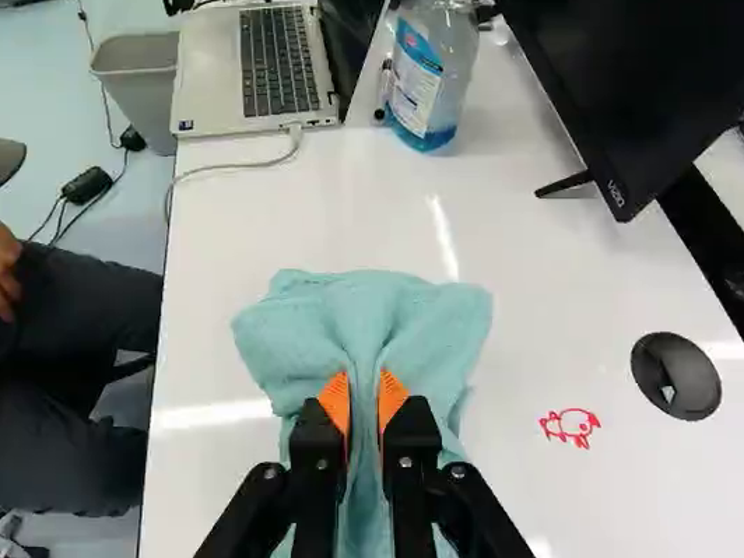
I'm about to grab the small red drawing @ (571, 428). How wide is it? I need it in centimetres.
3.3 centimetres
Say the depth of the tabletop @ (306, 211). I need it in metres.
0.394 metres
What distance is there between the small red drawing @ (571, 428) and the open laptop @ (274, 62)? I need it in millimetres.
611 millimetres
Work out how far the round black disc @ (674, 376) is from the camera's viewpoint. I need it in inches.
12.7 inches
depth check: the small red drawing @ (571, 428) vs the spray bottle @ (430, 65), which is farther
the spray bottle
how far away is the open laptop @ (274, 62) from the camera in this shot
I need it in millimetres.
491 millimetres
